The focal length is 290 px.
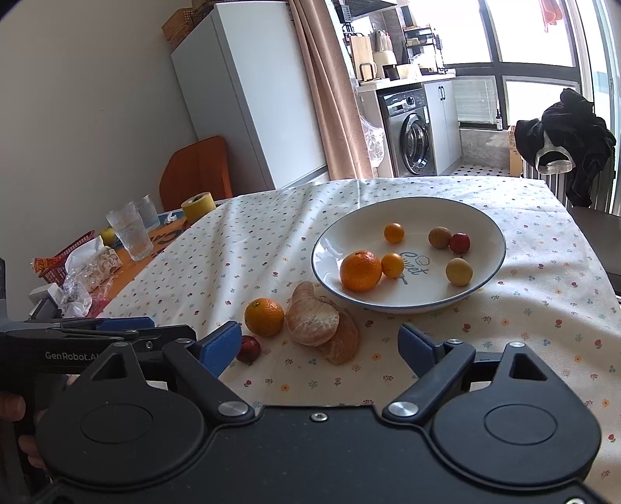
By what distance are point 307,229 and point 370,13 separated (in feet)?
8.711

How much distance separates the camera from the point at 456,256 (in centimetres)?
29.8

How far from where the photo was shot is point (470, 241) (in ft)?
0.966

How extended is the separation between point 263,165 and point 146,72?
87.0 centimetres

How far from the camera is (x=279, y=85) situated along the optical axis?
1053 mm

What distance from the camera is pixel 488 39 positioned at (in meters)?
1.666

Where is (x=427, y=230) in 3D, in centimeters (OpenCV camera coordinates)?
(13.6, -3.2, 34.5)

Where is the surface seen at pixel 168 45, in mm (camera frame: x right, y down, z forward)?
(-798, -1119, 1069)

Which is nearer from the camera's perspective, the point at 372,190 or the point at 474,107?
the point at 372,190

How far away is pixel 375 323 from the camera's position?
0.850ft

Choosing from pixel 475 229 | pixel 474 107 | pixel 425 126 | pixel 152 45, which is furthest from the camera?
pixel 474 107

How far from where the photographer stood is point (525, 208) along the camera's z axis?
34.2 cm

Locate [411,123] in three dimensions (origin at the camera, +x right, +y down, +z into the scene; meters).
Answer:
(0.618, -0.894, 1.732)

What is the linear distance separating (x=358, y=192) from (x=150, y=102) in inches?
50.45

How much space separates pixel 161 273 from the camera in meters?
0.459

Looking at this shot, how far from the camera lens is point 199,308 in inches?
13.83

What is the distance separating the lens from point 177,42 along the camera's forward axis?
3.323 feet

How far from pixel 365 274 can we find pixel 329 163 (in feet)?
3.749

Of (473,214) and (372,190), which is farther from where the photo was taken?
(372,190)

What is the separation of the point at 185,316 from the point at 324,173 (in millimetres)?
1123

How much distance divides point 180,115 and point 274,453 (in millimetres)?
1613

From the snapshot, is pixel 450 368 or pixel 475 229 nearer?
pixel 450 368

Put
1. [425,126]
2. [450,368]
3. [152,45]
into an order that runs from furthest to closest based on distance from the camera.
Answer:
1. [425,126]
2. [152,45]
3. [450,368]
